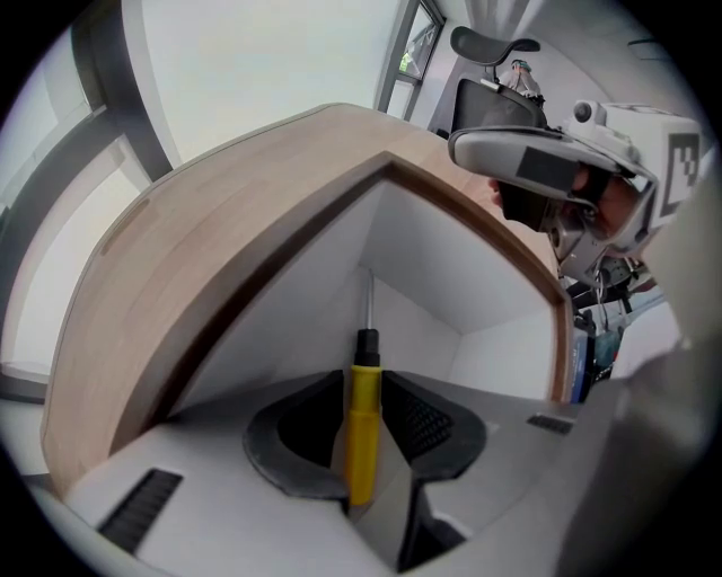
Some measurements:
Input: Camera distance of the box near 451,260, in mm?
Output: It's roughly 86 mm from the lens.
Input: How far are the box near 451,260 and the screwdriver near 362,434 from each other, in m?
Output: That's roughly 0.119 m.
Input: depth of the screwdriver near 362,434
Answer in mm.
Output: Roughly 89 mm.
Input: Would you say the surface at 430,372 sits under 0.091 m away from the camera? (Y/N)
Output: N
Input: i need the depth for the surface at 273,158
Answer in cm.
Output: Close to 20.1 cm.
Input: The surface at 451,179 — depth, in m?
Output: Estimated at 0.262 m.
